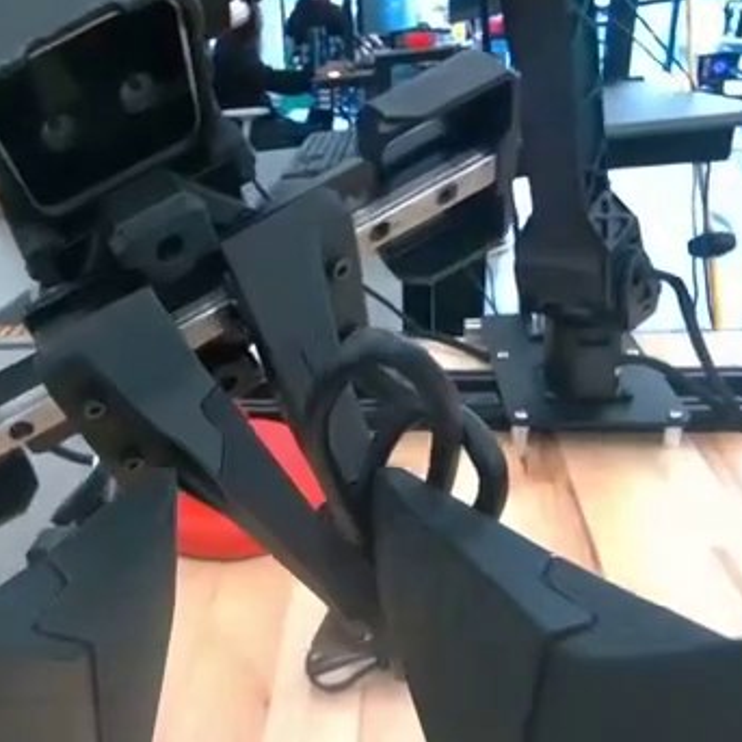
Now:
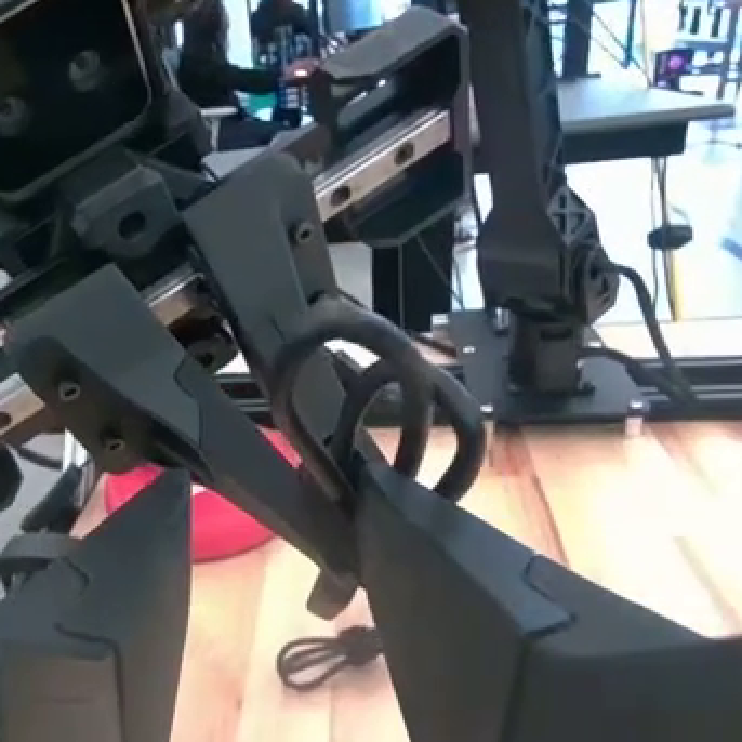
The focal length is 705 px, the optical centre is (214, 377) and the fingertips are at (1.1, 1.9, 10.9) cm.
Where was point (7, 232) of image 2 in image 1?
[45, 245]
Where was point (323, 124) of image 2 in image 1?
[367, 159]
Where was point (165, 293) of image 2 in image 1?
[196, 316]
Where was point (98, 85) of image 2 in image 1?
[148, 107]
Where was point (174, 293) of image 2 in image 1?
[205, 316]
